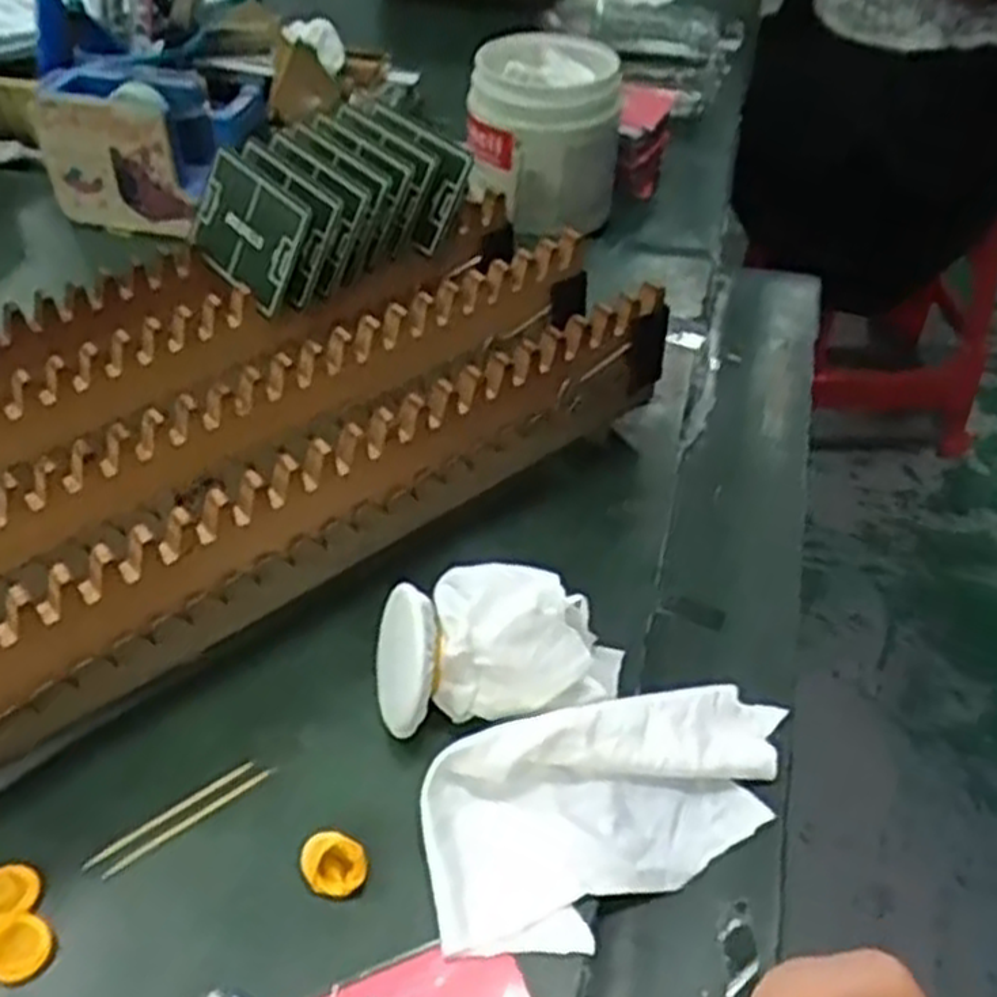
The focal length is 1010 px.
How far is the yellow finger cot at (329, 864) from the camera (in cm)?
33.1
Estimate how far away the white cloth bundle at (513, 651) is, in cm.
38.1
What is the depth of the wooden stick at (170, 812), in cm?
34.7
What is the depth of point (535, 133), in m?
0.619
